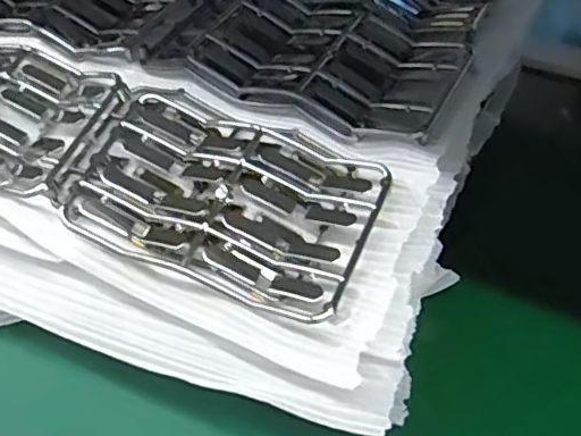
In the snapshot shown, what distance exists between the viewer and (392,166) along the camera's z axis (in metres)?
0.335

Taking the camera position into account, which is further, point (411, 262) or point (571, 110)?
point (571, 110)

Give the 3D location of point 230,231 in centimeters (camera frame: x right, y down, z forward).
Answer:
(-2.9, 0.6, 32.2)

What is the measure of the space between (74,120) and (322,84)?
14.9 cm

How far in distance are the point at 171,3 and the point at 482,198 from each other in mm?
1540

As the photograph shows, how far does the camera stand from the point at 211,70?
1.265ft

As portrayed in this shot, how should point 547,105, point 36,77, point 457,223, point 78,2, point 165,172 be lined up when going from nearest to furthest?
point 165,172, point 36,77, point 78,2, point 547,105, point 457,223

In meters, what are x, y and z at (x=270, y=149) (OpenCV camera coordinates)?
(-0.011, -0.037, 0.349)

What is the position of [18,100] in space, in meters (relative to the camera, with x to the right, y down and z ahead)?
(-0.164, -0.071, 0.396)

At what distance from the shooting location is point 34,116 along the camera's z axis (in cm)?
39.1

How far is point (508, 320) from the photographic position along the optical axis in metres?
0.458

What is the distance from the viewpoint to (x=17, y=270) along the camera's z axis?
372mm

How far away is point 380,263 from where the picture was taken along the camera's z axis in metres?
0.309

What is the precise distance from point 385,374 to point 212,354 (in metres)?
0.086

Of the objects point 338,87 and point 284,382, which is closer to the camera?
point 284,382

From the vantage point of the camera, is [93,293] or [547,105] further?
[547,105]

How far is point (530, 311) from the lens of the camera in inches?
17.88

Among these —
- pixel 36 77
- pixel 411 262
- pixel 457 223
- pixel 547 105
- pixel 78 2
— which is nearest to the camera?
pixel 411 262

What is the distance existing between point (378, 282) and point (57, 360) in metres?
0.239

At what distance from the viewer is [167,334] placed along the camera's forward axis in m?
0.338

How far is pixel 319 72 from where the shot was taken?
370 millimetres

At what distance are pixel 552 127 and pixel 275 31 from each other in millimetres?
1440

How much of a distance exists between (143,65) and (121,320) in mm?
161
